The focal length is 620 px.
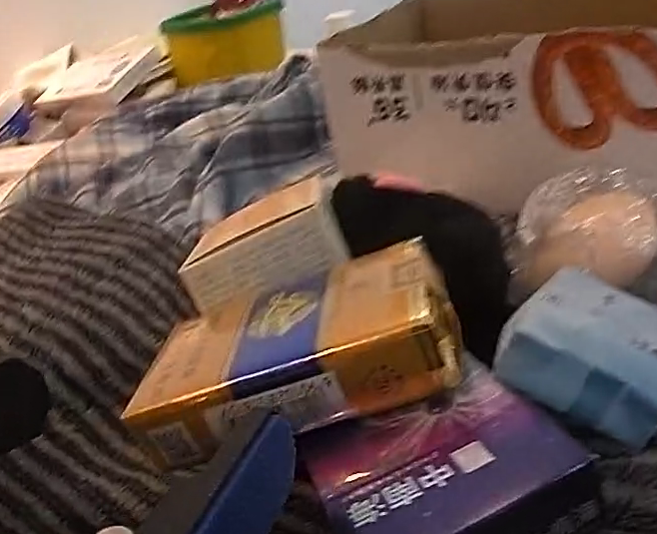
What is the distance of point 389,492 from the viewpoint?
0.117m

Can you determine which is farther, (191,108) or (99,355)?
(191,108)

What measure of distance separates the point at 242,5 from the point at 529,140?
44.8cm

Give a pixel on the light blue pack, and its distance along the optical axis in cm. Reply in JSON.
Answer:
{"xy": [587, 351], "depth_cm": 12.6}

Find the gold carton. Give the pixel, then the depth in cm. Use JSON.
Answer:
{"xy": [298, 351], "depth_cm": 14.3}

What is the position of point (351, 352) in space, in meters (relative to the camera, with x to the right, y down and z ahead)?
(0.005, 0.019, 0.136)

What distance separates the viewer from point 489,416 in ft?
0.409

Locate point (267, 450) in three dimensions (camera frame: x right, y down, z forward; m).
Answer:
(-0.012, 0.032, 0.105)

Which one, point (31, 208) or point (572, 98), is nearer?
point (572, 98)

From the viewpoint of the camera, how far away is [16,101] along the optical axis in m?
0.626

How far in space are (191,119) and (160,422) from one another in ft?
1.379

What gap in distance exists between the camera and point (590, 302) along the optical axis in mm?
146

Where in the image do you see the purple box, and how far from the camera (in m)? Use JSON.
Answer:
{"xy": [457, 501], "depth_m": 0.108}

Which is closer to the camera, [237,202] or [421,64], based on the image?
[421,64]

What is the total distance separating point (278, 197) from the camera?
0.223m

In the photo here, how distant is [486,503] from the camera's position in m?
0.104

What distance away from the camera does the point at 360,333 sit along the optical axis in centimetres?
13.7

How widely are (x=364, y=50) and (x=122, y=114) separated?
0.302 meters

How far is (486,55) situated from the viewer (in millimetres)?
259

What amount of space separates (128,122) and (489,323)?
1.333ft
